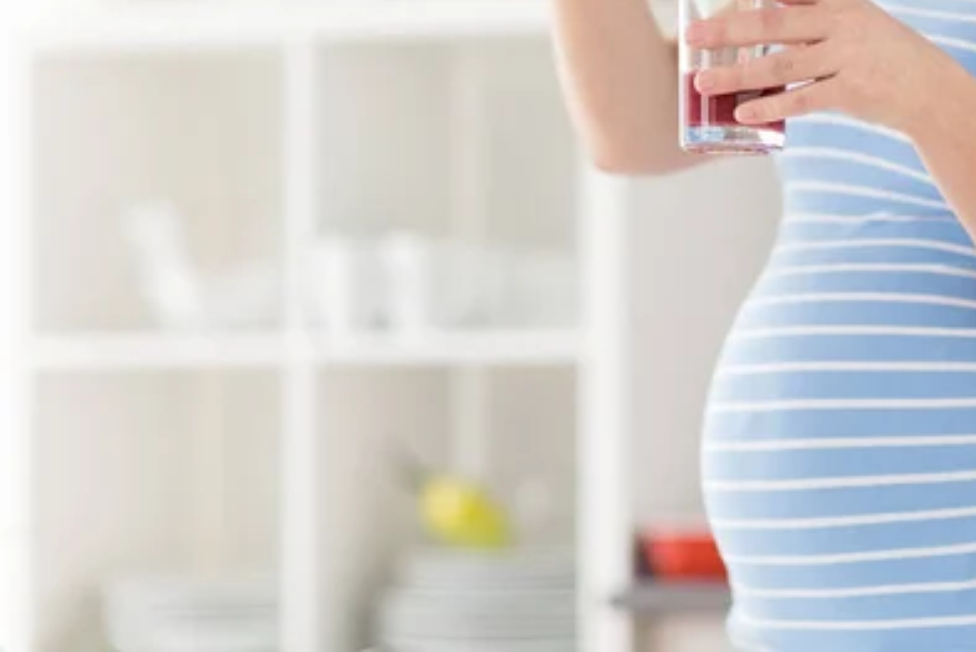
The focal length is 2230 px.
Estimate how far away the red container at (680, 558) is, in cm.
286.7
